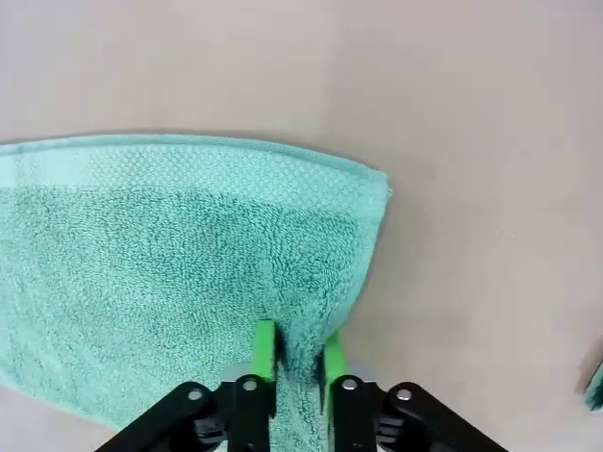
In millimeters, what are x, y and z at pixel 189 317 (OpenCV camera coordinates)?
(-48, 39, 141)

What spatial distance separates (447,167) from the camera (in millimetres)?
125

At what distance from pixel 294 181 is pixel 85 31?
0.115m

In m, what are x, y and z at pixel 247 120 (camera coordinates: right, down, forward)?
(-0.020, -0.039, 0.124)

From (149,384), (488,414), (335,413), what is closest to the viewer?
(335,413)

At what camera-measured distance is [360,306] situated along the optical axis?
0.149 meters

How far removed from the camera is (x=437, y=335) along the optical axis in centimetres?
15.3

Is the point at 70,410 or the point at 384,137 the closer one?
the point at 384,137

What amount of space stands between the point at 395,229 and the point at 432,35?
0.077 meters

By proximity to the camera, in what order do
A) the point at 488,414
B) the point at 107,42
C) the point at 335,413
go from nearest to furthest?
the point at 335,413
the point at 107,42
the point at 488,414

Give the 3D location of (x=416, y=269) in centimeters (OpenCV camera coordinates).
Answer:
(4.9, 1.8, 14.1)

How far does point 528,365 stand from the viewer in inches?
6.24

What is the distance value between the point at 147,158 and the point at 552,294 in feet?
0.652

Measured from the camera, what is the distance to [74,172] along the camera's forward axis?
0.131 m

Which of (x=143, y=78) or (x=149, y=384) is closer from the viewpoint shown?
(x=143, y=78)

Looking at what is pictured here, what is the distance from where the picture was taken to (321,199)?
12.7cm

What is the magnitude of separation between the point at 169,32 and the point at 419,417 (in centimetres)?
15.4

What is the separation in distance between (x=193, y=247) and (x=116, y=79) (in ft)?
0.257

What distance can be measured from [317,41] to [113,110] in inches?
3.41

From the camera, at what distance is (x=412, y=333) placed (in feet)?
0.501

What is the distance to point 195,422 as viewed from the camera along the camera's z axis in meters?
0.082

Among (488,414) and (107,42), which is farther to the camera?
(488,414)

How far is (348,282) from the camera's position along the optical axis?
130 millimetres
